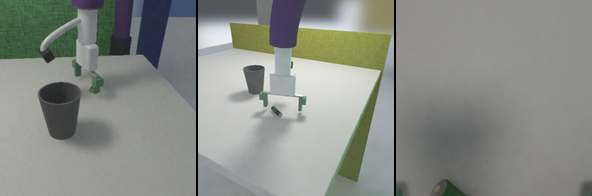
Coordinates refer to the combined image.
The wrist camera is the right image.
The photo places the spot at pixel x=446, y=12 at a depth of 9.8 cm.
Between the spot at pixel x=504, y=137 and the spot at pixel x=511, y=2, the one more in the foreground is the spot at pixel x=511, y=2.
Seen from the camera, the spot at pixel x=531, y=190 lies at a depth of 13.9 cm.
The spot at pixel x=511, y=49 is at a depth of 10.5 cm.
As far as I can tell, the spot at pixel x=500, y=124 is 12.0 cm from the camera.
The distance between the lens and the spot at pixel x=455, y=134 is 12.1 cm.
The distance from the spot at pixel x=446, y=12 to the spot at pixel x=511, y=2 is 2.6 cm.
